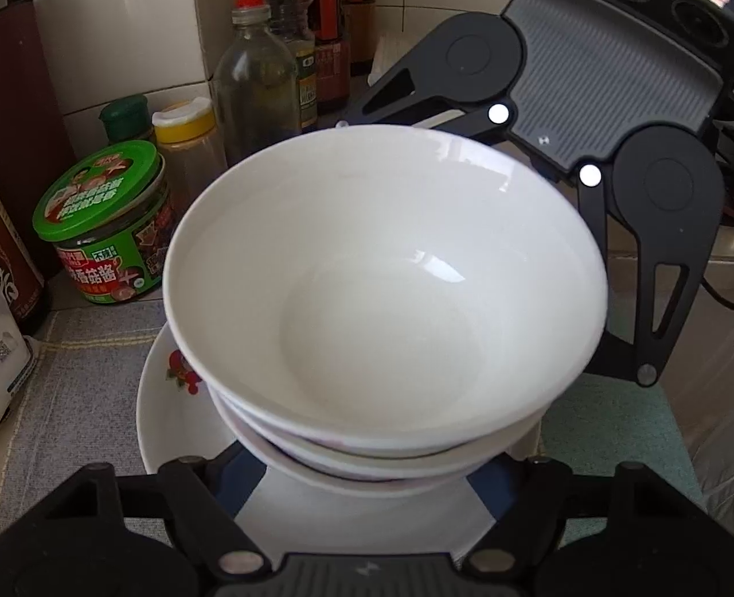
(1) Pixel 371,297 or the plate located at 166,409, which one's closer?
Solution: pixel 371,297
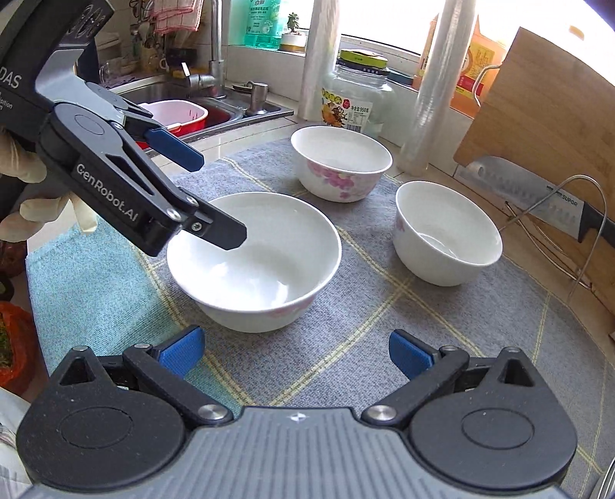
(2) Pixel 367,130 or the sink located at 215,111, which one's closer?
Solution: pixel 367,130
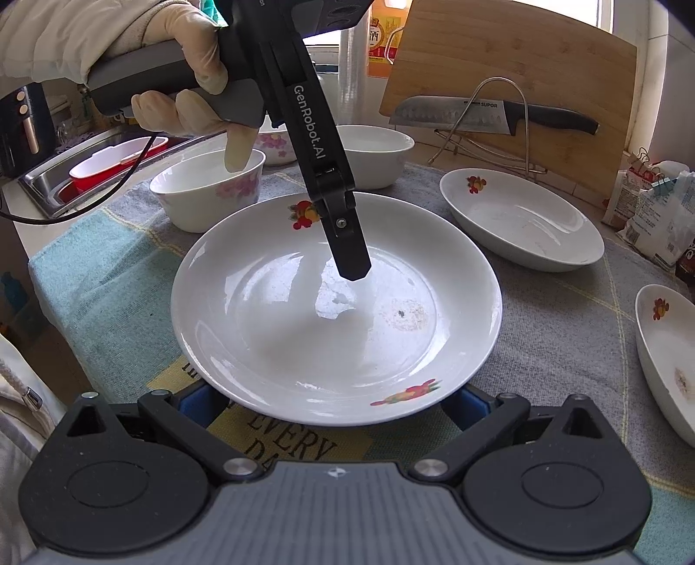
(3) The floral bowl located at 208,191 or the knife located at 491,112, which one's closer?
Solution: the floral bowl
